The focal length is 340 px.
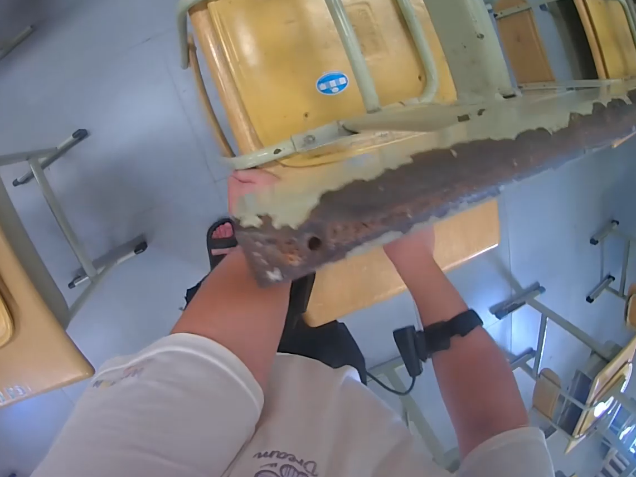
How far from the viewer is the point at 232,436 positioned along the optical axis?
173 millimetres

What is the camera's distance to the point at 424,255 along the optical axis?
1.471 feet

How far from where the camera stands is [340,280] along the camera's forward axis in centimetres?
55.3

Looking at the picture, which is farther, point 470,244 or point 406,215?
point 470,244

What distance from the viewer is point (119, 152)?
106.1cm

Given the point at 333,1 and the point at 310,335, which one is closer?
the point at 333,1

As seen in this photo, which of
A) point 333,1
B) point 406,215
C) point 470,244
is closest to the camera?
point 406,215

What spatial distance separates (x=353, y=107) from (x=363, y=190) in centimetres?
41.2

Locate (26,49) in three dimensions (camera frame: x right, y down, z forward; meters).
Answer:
(-1.106, -0.753, 0.814)

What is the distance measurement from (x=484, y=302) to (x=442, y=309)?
163.7cm

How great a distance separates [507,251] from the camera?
5.662 feet

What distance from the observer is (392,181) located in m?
0.082

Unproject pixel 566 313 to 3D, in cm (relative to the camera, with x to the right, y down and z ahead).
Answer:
(190.0, 55.9, 205.1)

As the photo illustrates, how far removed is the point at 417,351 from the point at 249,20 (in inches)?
19.78

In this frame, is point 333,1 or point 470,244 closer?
point 333,1

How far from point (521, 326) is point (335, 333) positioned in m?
1.986

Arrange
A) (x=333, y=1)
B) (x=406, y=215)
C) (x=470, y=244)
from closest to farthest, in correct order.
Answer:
(x=406, y=215), (x=333, y=1), (x=470, y=244)

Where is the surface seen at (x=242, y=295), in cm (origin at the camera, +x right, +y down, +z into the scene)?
(-5.8, 4.5, 26.0)

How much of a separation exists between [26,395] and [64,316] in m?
0.217

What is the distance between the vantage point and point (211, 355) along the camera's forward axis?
20.5 cm

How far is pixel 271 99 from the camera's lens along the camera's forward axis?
438 mm

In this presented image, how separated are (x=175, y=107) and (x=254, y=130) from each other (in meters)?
0.821

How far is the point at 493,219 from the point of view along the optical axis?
23.13 inches
